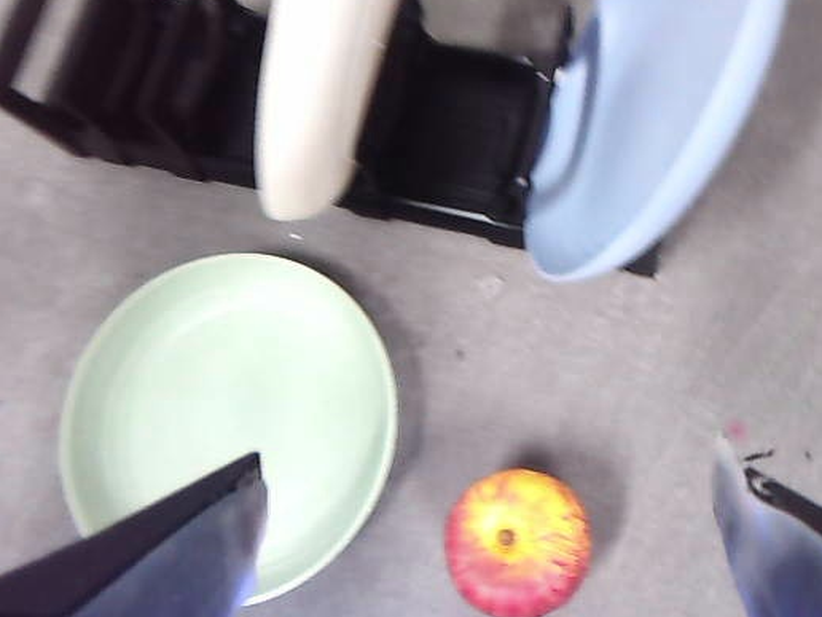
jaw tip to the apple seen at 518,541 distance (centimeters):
21
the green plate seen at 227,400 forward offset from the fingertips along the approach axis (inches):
11
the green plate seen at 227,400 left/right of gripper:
left
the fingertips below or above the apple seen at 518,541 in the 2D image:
above
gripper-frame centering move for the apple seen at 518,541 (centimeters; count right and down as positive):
[1, 14]
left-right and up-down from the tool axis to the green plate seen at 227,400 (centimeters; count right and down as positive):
[-16, 12]
